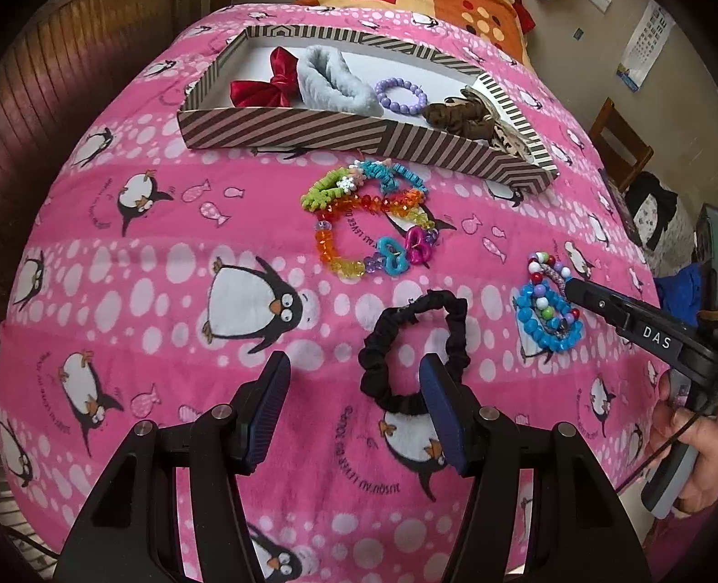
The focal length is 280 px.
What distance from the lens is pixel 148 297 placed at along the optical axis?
12.2 centimetres

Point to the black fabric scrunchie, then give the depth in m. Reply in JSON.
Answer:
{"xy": [413, 345], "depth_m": 0.149}

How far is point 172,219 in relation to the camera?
5.55 inches

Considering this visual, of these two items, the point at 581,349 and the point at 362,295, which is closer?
the point at 362,295

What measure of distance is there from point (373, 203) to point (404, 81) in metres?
0.214

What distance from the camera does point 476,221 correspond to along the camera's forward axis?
0.195 metres

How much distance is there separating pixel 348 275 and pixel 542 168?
0.205 meters

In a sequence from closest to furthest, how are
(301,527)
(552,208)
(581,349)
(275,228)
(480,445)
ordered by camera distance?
(480,445) < (301,527) < (275,228) < (581,349) < (552,208)

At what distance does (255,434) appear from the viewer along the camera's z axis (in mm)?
72

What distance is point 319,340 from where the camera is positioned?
0.139m

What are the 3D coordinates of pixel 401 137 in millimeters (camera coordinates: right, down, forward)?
(30, -109, 176)

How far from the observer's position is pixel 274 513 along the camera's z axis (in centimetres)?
10.0

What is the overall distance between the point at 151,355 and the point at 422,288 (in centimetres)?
15.7

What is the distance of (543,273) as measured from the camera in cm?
19.2

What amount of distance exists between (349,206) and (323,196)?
1.9 cm

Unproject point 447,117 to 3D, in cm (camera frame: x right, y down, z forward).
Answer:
(8.0, -15.7, 20.9)

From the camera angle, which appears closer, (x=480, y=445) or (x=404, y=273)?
(x=480, y=445)

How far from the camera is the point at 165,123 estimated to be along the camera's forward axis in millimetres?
166
